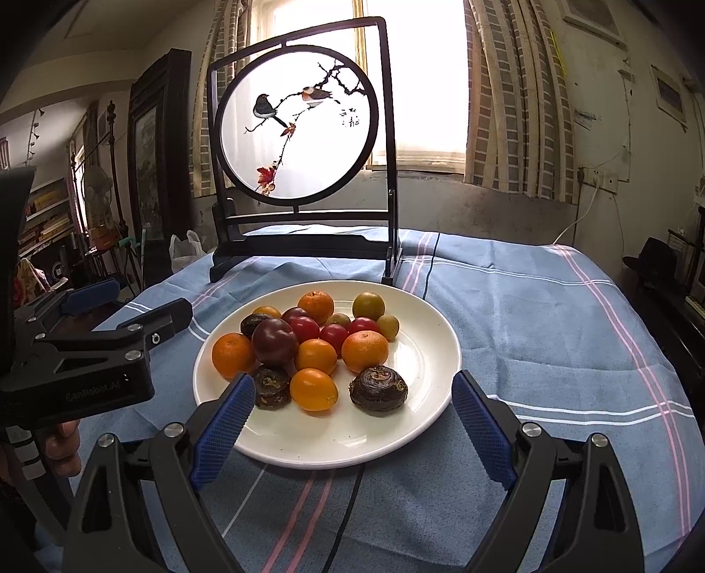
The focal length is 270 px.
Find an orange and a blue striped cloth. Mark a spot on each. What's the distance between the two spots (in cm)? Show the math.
Orange: at (365, 349), depth ≈ 23.4 cm
Blue striped cloth: at (551, 339), depth ≈ 26.9 cm
Difference in the image plane ≈ 23.5 cm
Depth difference = 26.9 - 23.4 = 3.5 cm
Straight-line distance = √(difference in the image plane² + depth difference²) = √(23.5² + 3.5²) = 23.8 cm
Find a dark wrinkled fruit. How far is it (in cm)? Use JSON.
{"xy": [378, 388], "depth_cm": 20.1}
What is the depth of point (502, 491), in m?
0.134
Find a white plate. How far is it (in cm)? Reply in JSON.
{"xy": [343, 436], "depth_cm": 18.9}
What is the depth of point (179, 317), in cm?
13.0
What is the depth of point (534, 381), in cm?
22.2
